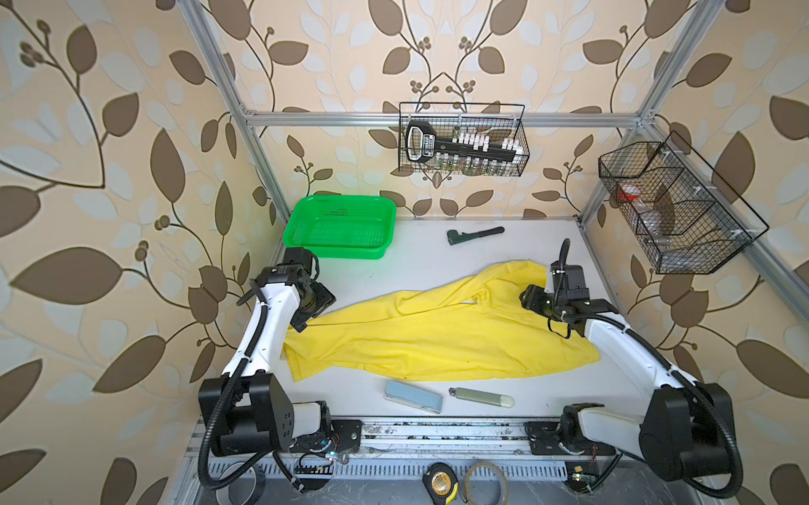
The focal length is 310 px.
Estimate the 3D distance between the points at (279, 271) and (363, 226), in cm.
64.0
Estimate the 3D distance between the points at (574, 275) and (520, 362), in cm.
32.9
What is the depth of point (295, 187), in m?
1.156
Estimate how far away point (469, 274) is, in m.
1.067
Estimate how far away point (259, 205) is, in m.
1.073
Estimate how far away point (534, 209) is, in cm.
123.6
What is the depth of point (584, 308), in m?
0.613
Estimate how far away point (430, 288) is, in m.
1.017
